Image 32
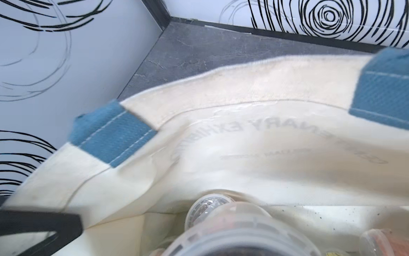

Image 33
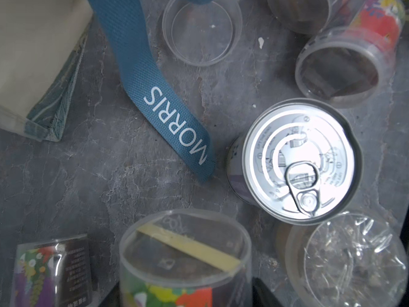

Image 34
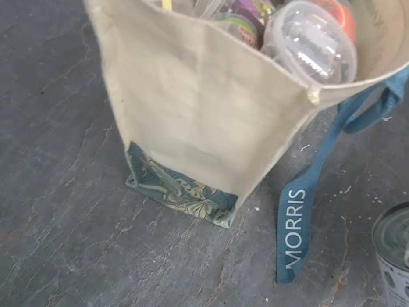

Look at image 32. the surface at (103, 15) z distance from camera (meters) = 0.588
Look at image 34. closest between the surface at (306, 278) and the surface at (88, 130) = surface at (306, 278)
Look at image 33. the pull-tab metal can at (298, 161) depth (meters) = 0.140
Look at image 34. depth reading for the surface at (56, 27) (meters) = 0.443
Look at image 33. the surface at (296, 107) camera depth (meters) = 0.141
